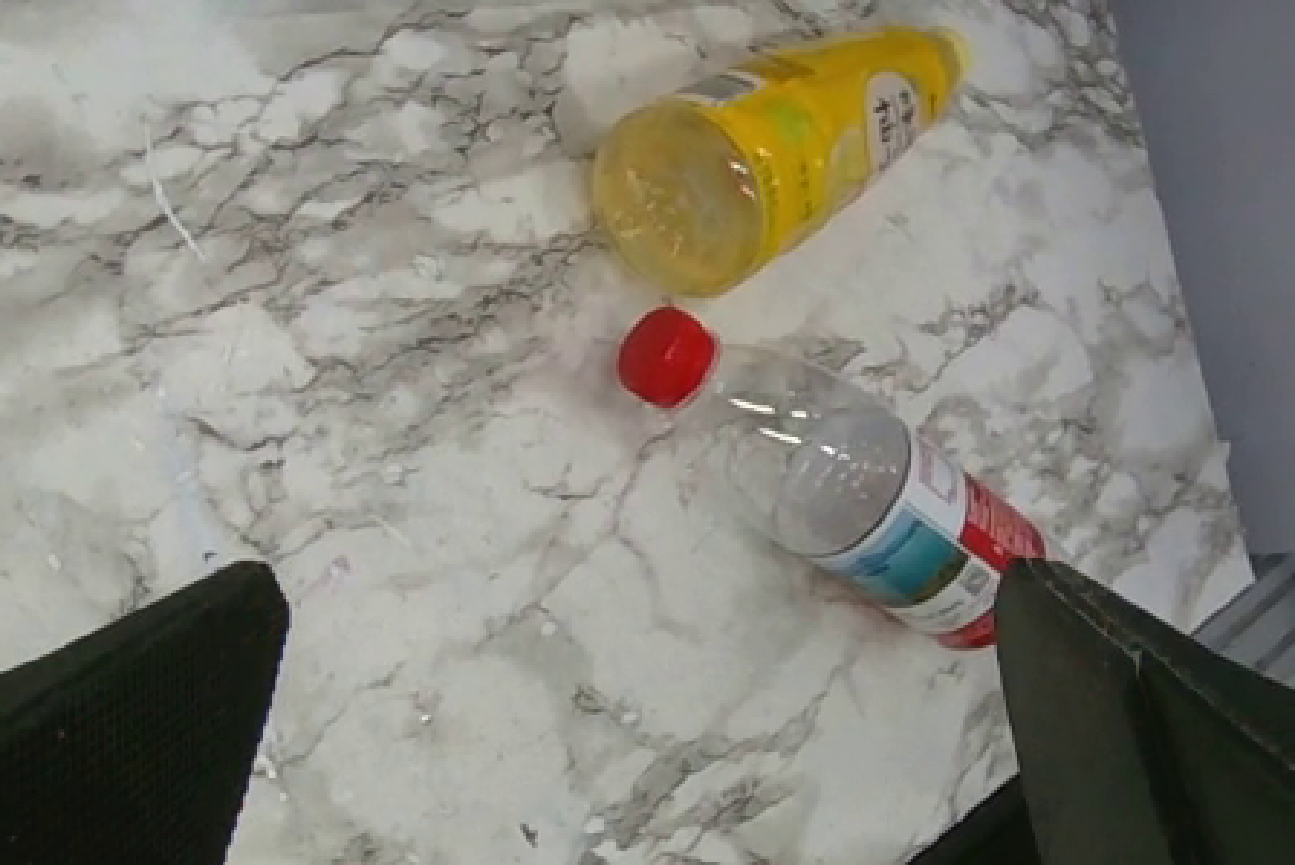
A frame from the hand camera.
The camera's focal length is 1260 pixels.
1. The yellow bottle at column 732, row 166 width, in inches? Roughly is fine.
Roughly 2 inches
